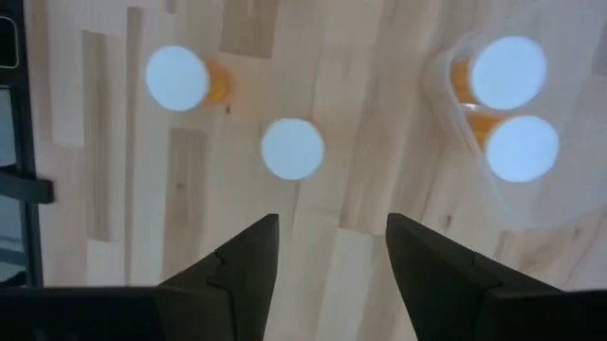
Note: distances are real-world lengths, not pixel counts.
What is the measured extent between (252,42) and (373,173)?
0.529 ft

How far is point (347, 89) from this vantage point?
274 millimetres

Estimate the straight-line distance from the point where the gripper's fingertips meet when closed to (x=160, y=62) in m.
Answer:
0.182

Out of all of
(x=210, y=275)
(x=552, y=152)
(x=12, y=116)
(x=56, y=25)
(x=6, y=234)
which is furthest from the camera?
(x=6, y=234)

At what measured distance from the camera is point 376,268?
0.314 m

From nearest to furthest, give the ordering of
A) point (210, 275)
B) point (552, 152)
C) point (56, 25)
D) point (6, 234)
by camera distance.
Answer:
point (210, 275) < point (552, 152) < point (56, 25) < point (6, 234)

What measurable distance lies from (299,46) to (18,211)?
0.349 m

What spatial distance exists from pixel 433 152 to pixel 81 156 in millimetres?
348

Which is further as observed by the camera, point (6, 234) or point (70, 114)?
point (6, 234)

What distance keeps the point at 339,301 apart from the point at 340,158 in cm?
15.5

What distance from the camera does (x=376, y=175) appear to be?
11.44 inches

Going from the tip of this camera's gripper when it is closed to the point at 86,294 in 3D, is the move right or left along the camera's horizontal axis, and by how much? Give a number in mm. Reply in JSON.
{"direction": "left", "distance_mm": 36}

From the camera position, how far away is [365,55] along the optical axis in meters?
0.265

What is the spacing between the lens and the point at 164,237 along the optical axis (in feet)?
1.071

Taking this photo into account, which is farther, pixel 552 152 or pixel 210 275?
pixel 552 152

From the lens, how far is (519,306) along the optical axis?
0.158 ft

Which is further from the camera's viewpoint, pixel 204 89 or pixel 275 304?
pixel 275 304

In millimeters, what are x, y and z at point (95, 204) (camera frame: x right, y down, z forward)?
(-222, 34, 324)

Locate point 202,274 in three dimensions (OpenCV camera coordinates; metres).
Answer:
(-0.021, 0.021, 0.063)

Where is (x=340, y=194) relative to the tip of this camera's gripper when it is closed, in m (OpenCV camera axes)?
(0.024, 0.003, 0.189)

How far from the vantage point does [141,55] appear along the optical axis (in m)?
0.281

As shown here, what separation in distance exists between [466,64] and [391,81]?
0.217 feet

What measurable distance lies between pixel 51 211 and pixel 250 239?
36.1 cm

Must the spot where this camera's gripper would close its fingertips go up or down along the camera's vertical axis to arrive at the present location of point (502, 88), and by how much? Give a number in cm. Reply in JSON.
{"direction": "up", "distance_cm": 7.2}

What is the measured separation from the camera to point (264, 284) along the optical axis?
83 mm

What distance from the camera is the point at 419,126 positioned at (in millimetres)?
276

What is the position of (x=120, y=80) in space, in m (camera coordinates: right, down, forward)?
(-0.174, -0.086, 0.289)
